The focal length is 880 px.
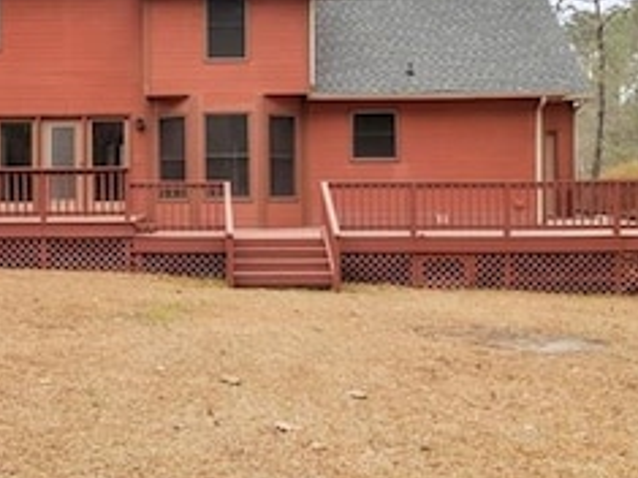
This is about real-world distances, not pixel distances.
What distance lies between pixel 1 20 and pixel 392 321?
9.53m

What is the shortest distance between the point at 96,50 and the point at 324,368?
395 inches

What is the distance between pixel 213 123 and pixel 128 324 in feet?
25.0

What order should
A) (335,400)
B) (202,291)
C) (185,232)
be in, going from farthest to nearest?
(185,232) → (202,291) → (335,400)

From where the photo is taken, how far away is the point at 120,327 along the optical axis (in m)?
8.67

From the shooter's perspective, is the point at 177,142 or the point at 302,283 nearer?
the point at 302,283

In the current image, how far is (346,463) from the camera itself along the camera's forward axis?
515cm

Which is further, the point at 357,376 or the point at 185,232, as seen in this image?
the point at 185,232

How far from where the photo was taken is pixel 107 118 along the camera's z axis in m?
15.6

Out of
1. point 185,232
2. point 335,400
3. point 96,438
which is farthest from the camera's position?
point 185,232

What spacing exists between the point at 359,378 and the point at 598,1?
29549 mm

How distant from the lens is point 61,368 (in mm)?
6777

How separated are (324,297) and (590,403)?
17.6 ft

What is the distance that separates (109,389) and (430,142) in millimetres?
11442

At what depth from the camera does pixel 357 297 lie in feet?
39.8

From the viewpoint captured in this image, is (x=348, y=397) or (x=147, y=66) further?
(x=147, y=66)

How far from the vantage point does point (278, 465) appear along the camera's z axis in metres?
4.99

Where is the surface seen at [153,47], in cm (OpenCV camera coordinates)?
(-299, -344, 1543)

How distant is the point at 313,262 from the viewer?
13211 millimetres

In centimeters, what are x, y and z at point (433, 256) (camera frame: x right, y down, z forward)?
(164, 24, 1398)

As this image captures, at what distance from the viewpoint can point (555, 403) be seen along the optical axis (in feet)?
22.6

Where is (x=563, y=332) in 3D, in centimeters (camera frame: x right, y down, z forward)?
(253, 97, 1017)

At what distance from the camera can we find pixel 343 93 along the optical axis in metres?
16.1
